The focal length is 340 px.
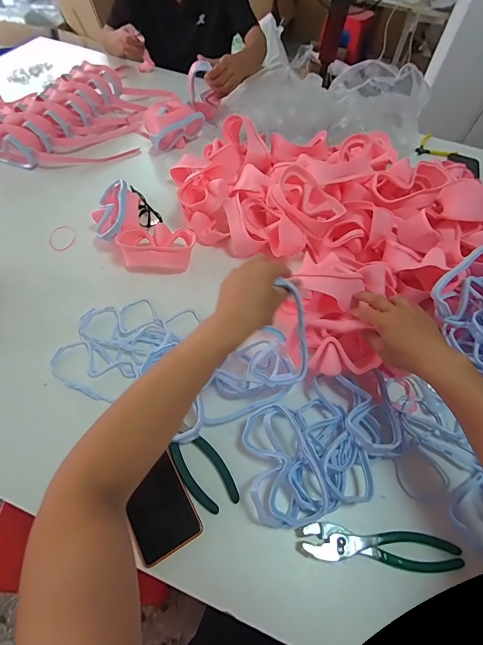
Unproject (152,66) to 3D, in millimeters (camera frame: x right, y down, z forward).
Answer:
(-297, -856, 1151)

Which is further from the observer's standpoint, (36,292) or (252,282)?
(36,292)

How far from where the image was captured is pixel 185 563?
16.08 inches

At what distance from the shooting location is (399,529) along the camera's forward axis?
0.45 m

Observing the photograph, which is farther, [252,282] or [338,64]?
[338,64]

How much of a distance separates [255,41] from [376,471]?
1.20 metres

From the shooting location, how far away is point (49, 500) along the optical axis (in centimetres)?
26.3

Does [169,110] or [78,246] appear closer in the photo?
[78,246]

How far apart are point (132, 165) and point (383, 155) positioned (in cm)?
58.9

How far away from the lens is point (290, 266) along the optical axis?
0.70 meters

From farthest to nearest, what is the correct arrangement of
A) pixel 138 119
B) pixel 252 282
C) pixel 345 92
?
1. pixel 138 119
2. pixel 345 92
3. pixel 252 282

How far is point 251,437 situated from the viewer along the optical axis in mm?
498

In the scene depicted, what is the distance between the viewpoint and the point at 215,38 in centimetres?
122.0

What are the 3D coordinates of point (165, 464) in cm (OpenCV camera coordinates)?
(-10.3, 19.2, 46.4)

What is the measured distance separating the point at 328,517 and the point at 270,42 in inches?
109.20

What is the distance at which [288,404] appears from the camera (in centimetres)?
53.1

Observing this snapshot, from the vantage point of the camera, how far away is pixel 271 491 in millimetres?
449

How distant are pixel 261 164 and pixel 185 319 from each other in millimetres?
407

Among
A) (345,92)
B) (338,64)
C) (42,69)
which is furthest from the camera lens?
(338,64)

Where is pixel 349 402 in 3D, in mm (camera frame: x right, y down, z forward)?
(171, 126, 542)

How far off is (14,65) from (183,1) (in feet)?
1.96

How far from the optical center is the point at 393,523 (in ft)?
1.48

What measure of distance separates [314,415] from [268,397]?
79 millimetres
